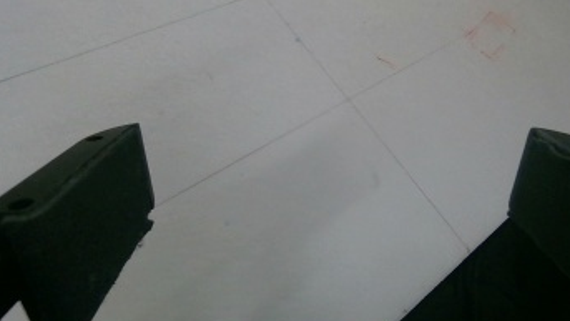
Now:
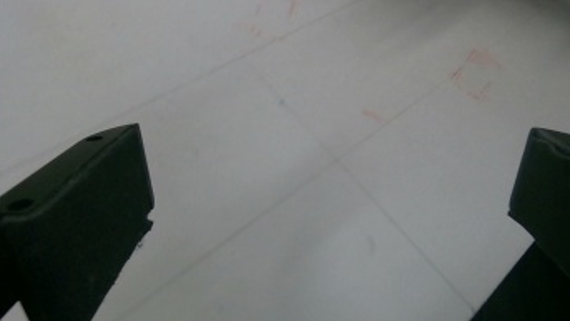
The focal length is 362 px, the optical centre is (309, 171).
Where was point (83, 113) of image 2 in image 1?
[101, 28]
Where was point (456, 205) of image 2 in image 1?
[460, 154]
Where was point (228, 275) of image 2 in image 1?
[236, 193]
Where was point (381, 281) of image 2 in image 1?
[383, 215]
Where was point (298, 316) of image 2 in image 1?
[301, 238]
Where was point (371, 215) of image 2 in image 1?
[378, 154]
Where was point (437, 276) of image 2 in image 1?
[437, 217]
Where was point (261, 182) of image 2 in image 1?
[273, 111]
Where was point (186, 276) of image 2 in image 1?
[196, 190]
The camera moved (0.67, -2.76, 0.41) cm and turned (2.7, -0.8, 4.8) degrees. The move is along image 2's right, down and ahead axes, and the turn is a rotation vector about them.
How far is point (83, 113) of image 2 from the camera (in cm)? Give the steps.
Same point in image 1: (101, 28)
Lens distortion: small
Corrected for the turn = (101, 28) rotated by (-2.7, 0.8, -4.8) degrees = (101, 66)
Parallax in y = 66 - 113 = -47 px
Pixels from centre = 66 - 171 = -105 px
Depth = (focal length * move down - pixels from centre * move ahead) / parallax = (362 * (-2.76) - (-105) * 0.41) / (-47) = (-999.12 - (-43.05)) / (-47) = -956.07 / (-47) = 20.3 cm
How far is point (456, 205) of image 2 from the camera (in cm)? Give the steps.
Same point in image 1: (460, 154)
Lens distortion: small
Corrected for the turn = (460, 154) rotated by (-2.7, 0.8, -4.8) degrees = (464, 158)
Parallax in y = 158 - 205 = -47 px
Pixels from centre = 158 - 171 = -13 px
Depth = (focal length * move down - pixels from centre * move ahead) / parallax = (362 * (-2.76) - (-13) * 0.41) / (-47) = (-999.12 - (-5.33)) / (-47) = -993.79 / (-47) = 21.1 cm
